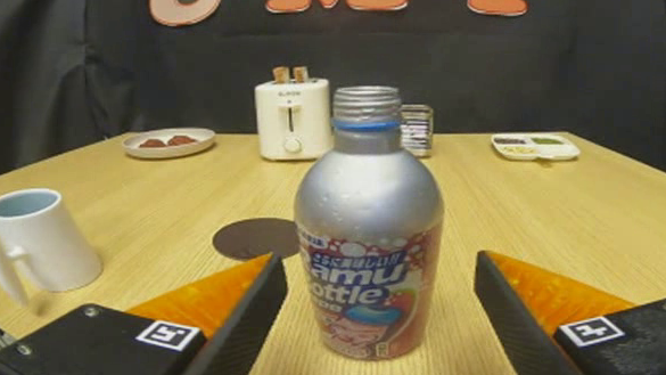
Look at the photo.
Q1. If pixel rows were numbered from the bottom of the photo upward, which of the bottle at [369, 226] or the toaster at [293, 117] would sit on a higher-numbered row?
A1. The toaster.

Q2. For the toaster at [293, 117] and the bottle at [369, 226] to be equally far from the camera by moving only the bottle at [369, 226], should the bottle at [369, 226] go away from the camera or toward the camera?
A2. Away from the camera.

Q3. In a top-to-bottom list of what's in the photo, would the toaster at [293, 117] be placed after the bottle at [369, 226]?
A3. No.

